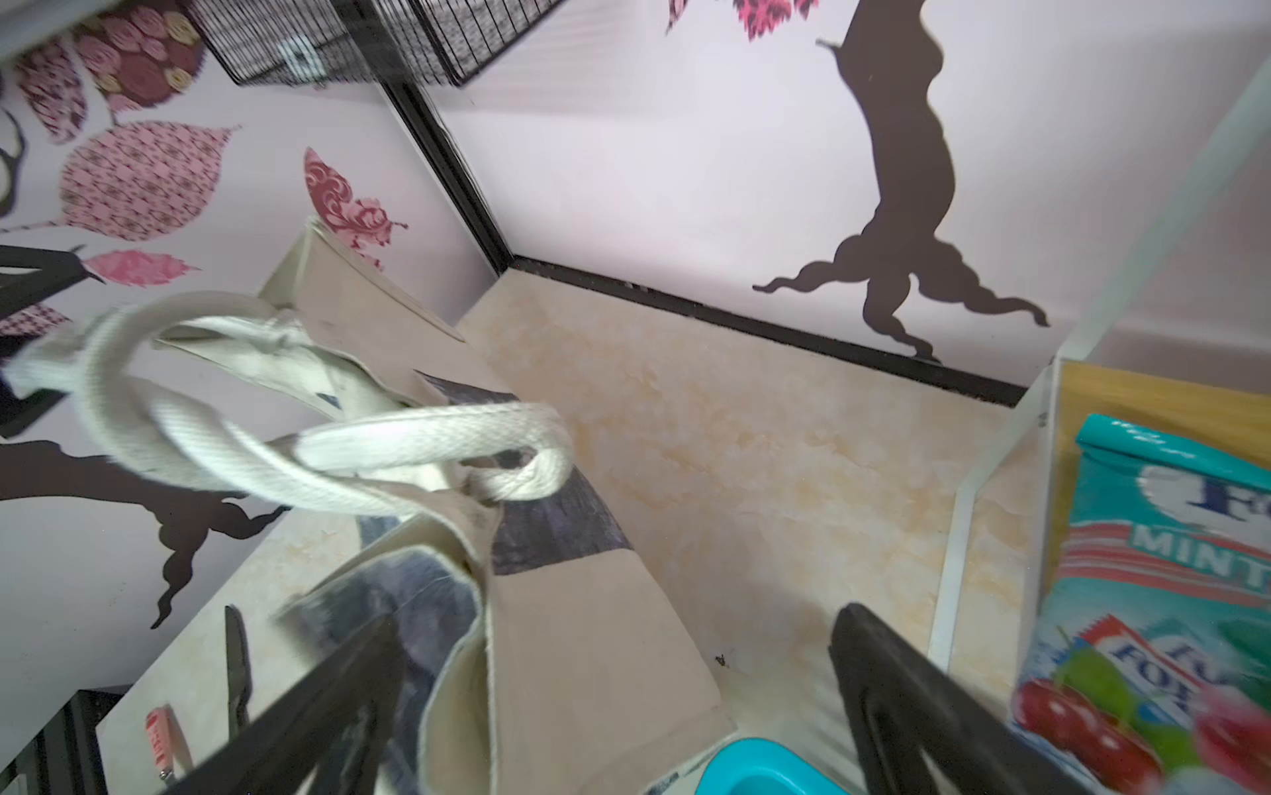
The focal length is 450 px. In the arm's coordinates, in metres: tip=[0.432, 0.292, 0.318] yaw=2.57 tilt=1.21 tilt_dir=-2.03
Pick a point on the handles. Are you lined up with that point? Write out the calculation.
Handles: at (414, 448)
Going straight down, the gripper lands at: (709, 725)
Error right in the picture ≈ -0.069 m
Error up in the picture ≈ 0.057 m
Picture right, in the arm's axes = (cos(yaw), sin(yaw)) = (cos(2.57), sin(2.57)) = (-0.841, 0.541)
Picture up, in the arm's axes = (-sin(yaw), cos(yaw)) = (-0.541, -0.841)
Move = error right × picture right + error up × picture up = -0.069 × (-0.841, 0.541) + 0.057 × (-0.541, -0.841) = (0.027, -0.085) m
New position = tip + move = (0.432, 0.292) + (0.027, -0.085) = (0.459, 0.207) m
Length of the move = √(0.027² + (-0.085)²) = 0.089 m
Lined up (within 0.02 m)? 0.089 ≥ 0.02, so no
